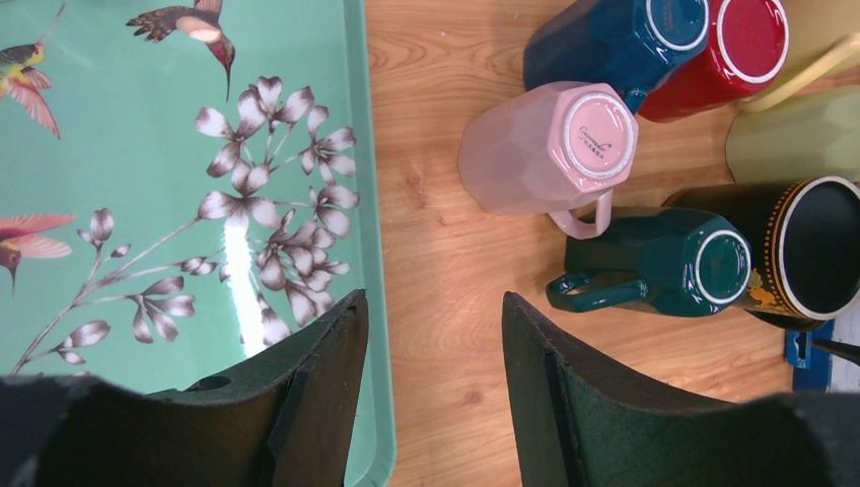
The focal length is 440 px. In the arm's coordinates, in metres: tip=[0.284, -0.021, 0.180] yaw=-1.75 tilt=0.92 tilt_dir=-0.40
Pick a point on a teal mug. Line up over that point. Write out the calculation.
Teal mug: at (669, 274)
Spot straight below the gripper: (366, 271)
Offset right in the image ≈ 0.178 m
Offset up in the image ≈ 0.003 m
Image right, in the arm's axes = (cos(yaw), sin(yaw)) = (cos(-1.75), sin(-1.75)) = (-0.178, -0.984)
Image up, in the arm's axes = (-sin(yaw), cos(yaw)) = (0.984, -0.178)
Move = offset right × image right + offset up × image up = 0.178 × (-0.178, -0.984) + 0.003 × (0.984, -0.178) = (-0.029, -0.176) m
New position = tip + move = (0.284, -0.021) + (-0.029, -0.176) = (0.255, -0.197) m
Distance to move = √((-0.029)² + (-0.176)²) = 0.178 m
Lined up to begin with (within 0.02 m)? 0.178 ≥ 0.02, so no
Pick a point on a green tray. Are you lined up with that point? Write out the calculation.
Green tray: at (152, 203)
Spot straight below the gripper: (366, 271)
Offset right in the image ≈ -0.133 m
Offset up in the image ≈ 0.042 m
Image right, in the arm's axes = (cos(yaw), sin(yaw)) = (cos(-1.75), sin(-1.75)) = (-0.178, -0.984)
Image up, in the arm's axes = (-sin(yaw), cos(yaw)) = (0.984, -0.178)
Move = offset right × image right + offset up × image up = -0.133 × (-0.178, -0.984) + 0.042 × (0.984, -0.178) = (0.065, 0.123) m
New position = tip + move = (0.284, -0.021) + (0.065, 0.123) = (0.349, 0.102) m
Distance to move = √(0.065² + 0.123²) = 0.139 m
Lined up (within 0.02 m)? 0.139 ≥ 0.02, so no
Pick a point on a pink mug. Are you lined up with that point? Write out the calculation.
Pink mug: at (549, 147)
Spot straight below the gripper: (366, 271)
Offset right in the image ≈ 0.083 m
Offset up in the image ≈ 0.073 m
Image right, in the arm's axes = (cos(yaw), sin(yaw)) = (cos(-1.75), sin(-1.75)) = (-0.178, -0.984)
Image up, in the arm's axes = (-sin(yaw), cos(yaw)) = (0.984, -0.178)
Move = offset right × image right + offset up × image up = 0.083 × (-0.178, -0.984) + 0.073 × (0.984, -0.178) = (0.057, -0.095) m
New position = tip + move = (0.284, -0.021) + (0.057, -0.095) = (0.341, -0.116) m
Distance to move = √(0.057² + (-0.095)²) = 0.111 m
Lined up (within 0.02 m)? 0.111 ≥ 0.02, so no
